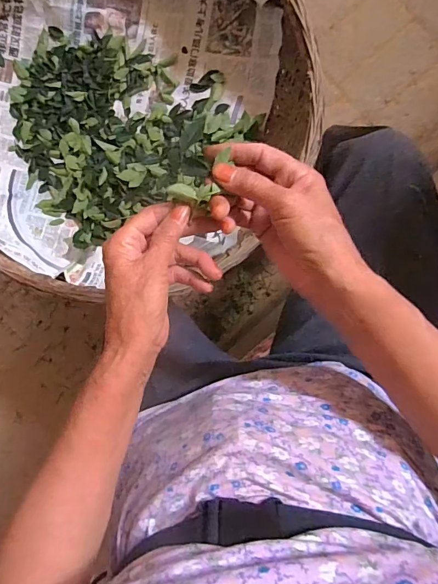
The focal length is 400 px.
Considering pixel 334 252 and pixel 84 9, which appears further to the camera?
pixel 84 9

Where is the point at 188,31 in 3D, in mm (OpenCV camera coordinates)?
(-52, -442, 634)

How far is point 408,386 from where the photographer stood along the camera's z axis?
12.46 inches

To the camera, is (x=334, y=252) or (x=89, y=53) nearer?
(x=334, y=252)

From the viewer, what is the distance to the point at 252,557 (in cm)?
26.7

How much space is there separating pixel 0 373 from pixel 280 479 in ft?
3.71

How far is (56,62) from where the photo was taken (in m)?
0.63

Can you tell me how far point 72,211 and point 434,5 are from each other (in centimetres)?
106.4

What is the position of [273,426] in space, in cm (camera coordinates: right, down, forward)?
(3.9, 10.2, 34.0)

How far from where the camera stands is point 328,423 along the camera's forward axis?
1.181 ft

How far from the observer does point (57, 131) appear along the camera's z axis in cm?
65.3

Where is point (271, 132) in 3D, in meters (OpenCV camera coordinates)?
(0.082, -0.265, 0.652)

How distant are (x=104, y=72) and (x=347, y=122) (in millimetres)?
679

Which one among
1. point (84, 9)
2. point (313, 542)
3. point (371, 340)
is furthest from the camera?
point (84, 9)

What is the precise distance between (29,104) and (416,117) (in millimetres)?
973

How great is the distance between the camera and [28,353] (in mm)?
1170

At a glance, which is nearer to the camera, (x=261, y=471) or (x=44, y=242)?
(x=261, y=471)

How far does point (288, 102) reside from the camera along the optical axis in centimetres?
62.4

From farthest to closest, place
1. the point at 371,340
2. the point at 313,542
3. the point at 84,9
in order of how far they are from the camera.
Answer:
the point at 84,9 > the point at 371,340 > the point at 313,542

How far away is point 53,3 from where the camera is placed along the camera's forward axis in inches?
23.76

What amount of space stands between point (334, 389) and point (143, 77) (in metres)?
0.58

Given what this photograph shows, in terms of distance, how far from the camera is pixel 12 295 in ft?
3.71

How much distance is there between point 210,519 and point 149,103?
61.5 cm
